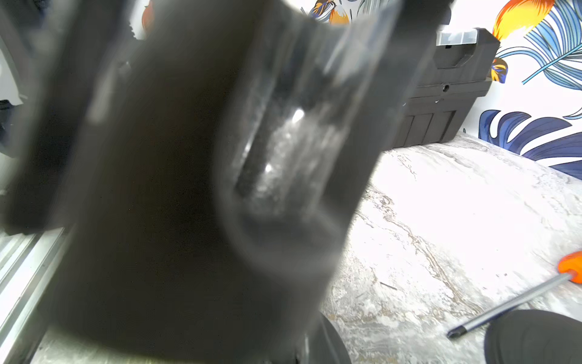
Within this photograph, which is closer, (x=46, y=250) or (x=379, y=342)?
(x=379, y=342)

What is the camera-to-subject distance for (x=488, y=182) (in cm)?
32.4

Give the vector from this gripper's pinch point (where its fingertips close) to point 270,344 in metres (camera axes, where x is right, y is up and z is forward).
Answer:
(-0.004, 0.005, -0.035)

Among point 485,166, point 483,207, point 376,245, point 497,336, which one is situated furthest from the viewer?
point 485,166

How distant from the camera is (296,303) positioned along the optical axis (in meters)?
0.155

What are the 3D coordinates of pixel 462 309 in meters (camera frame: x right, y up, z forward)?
(0.164, -0.111, 0.184)

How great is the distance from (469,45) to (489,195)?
22.3 centimetres

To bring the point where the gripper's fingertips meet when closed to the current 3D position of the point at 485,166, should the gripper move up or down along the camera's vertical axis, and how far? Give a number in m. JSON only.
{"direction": "up", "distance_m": 0.071}

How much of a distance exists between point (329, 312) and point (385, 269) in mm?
76

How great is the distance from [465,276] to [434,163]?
0.217m

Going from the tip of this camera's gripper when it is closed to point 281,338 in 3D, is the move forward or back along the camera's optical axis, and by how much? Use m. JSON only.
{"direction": "back", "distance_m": 0.033}

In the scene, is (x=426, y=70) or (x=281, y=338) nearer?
(x=281, y=338)

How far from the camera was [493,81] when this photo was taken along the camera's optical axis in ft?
1.400

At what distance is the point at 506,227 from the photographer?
0.254 metres

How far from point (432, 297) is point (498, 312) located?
0.170 feet

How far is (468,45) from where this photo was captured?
12.79 inches

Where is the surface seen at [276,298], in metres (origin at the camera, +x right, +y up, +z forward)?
(-0.002, -0.043, 0.079)

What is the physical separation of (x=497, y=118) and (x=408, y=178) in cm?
29.7

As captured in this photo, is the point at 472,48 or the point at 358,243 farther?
the point at 472,48

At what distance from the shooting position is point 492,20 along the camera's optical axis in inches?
16.14

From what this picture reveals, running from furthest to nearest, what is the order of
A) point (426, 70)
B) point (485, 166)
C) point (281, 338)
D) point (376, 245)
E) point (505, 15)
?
point (505, 15) → point (485, 166) → point (426, 70) → point (376, 245) → point (281, 338)

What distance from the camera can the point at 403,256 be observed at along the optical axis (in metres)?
0.226

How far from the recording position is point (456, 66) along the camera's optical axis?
1.089 ft

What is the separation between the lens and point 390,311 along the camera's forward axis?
0.184 meters

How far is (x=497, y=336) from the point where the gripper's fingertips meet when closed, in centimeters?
19.5

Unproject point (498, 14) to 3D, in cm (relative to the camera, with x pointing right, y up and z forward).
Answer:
(42.7, 30.0, 40.0)

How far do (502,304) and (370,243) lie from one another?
0.387 feet
